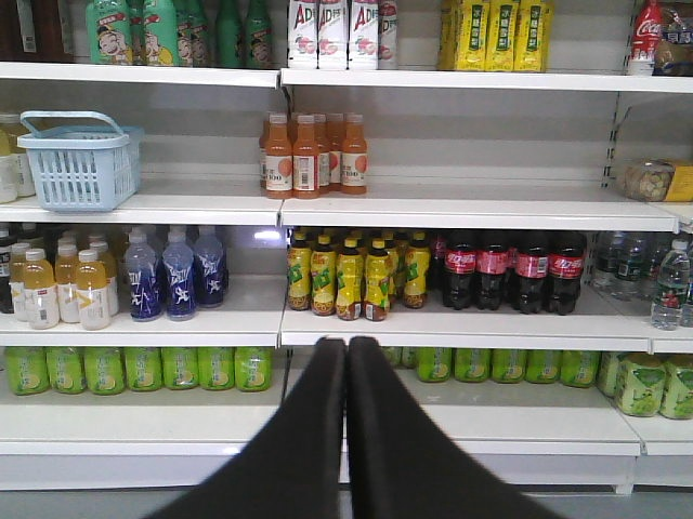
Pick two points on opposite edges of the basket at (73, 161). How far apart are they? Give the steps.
Real size ~ 24.4 cm
Edges: (28, 161), (140, 161)
Apparent size = 140 - 28 = 112 px
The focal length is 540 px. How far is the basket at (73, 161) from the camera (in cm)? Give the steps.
Depth = focal length * real size / apparent size = 540 * 24.4 / 112 = 117.6 cm
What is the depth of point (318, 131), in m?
1.295
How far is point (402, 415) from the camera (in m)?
0.084
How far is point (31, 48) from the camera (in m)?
1.281
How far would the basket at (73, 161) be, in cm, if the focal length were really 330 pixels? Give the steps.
Depth = focal length * real size / apparent size = 330 * 24.4 / 112 = 71.9 cm
